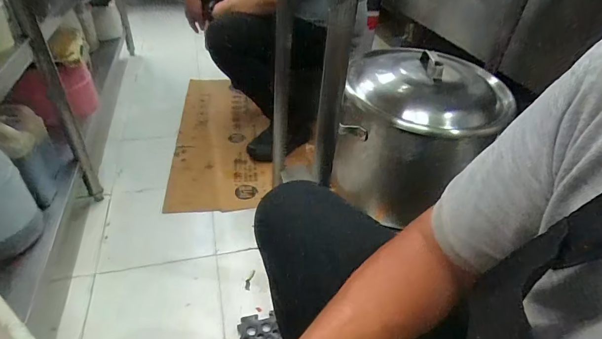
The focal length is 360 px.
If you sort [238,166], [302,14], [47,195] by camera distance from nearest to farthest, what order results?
[302,14] → [47,195] → [238,166]

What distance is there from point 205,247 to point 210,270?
0.444 ft

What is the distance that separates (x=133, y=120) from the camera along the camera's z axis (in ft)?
4.500

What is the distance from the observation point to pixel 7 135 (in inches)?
29.33

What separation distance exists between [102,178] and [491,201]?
3.698 feet

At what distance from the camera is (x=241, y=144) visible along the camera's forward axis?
148.7 centimetres

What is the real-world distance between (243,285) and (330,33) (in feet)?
2.087

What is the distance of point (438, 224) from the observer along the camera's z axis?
352mm

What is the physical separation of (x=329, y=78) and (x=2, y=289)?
0.781 meters

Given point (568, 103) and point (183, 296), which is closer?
point (568, 103)

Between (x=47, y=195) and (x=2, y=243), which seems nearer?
(x=2, y=243)

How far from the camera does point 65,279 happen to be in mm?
880

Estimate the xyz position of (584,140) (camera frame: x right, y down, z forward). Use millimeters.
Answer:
(171, -17, 216)

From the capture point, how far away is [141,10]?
2.093 metres

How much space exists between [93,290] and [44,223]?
19.7 centimetres

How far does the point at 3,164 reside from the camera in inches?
27.97

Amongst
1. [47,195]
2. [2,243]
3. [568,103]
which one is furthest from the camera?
[47,195]

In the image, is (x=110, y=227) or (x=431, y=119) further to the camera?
(x=110, y=227)

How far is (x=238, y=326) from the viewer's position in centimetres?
82.0

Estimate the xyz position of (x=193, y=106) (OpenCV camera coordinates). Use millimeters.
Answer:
(-455, -264, 1517)

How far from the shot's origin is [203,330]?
813 millimetres

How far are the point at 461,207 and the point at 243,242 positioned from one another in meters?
0.823

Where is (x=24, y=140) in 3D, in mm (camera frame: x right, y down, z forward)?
(-602, -63, 783)
